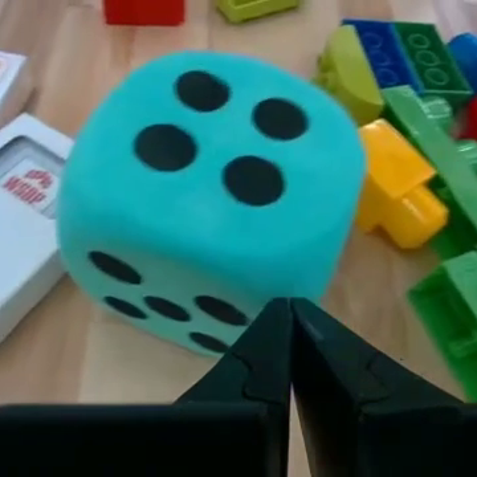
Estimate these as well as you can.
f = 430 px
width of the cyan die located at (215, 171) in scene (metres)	0.08
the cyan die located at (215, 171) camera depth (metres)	0.12
